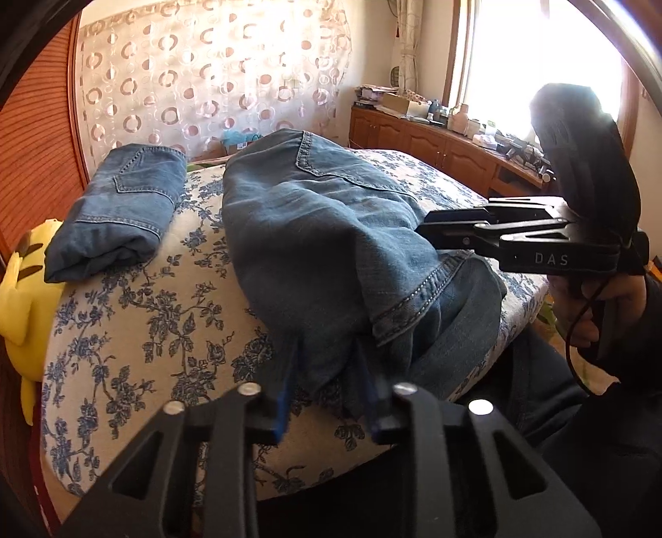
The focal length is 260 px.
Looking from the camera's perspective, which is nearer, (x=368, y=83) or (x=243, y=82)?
(x=243, y=82)

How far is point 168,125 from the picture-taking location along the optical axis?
1.40 metres

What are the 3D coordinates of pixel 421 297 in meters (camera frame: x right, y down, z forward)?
(0.041, 0.010, 0.107)

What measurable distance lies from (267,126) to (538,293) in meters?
2.15

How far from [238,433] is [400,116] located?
2018 mm

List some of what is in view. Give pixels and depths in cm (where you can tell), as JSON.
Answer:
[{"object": "yellow plush toy", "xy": [21, 290]}, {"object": "wooden cabinet", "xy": [435, 141], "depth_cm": 139.7}]

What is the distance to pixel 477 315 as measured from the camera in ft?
0.41

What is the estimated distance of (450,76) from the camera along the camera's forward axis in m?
1.38

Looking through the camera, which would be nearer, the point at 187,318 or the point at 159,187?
the point at 187,318

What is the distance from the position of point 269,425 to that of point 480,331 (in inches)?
4.63

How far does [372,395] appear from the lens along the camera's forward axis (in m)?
0.07

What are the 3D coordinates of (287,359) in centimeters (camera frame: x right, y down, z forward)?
(-1.6, 3.2, 9.2)

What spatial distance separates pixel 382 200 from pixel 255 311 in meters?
0.11

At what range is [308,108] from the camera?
72.08 inches

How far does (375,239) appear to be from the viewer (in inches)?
4.40

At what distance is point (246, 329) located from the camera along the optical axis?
17.4 centimetres

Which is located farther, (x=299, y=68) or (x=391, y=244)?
(x=299, y=68)

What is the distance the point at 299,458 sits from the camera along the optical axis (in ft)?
0.38
